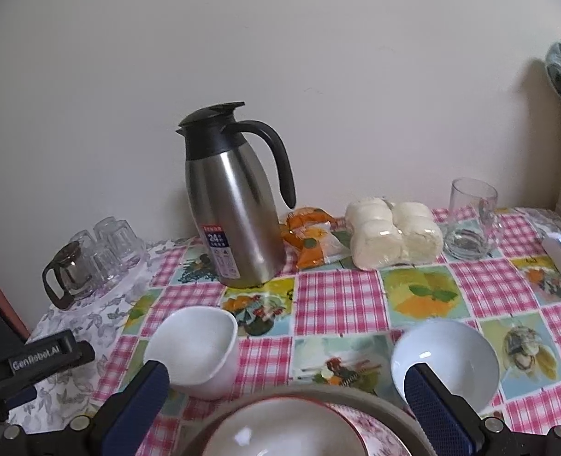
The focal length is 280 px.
How far into the scene is the steel thermos jug at (233, 212), counting from the camera? 39.1 cm
Which is the more faraway one, the pale blue bowl at (449, 361) or the orange packet at (310, 236)? the orange packet
Along the optical axis, what's the offset from the white squarish bowl at (198, 347) to point (113, 171)? 26.0 cm
How far from the steel thermos jug at (233, 212) is the orange packet at (310, 236)? 13.5 cm
is the grey plate at (374, 402) further away than 40 cm from cam
True or false? false
Are the camera and point (460, 66) separated by more than 20 cm? True or false? true
